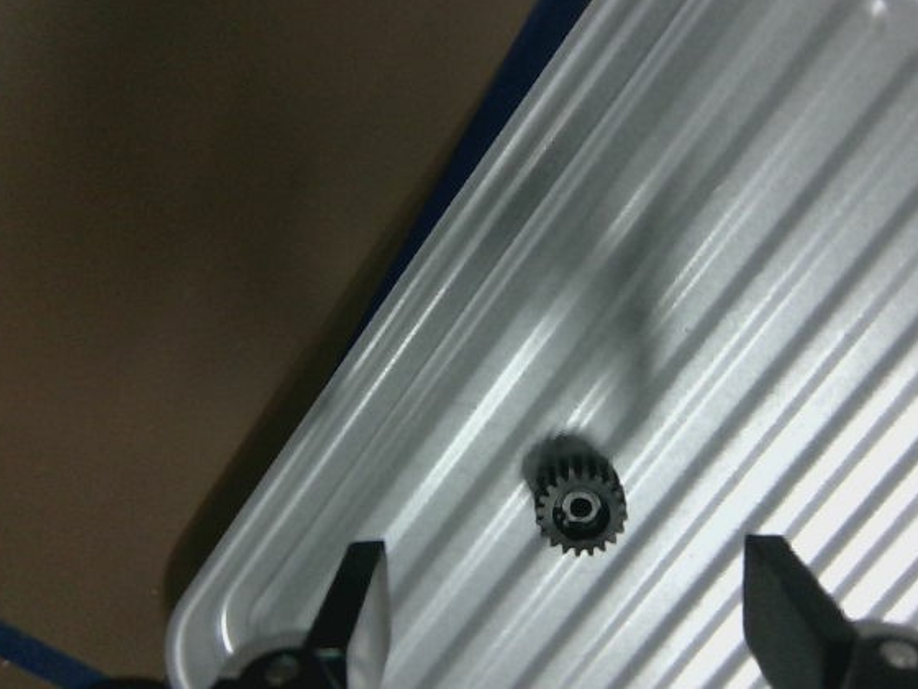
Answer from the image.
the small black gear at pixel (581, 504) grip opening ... 0.021 m
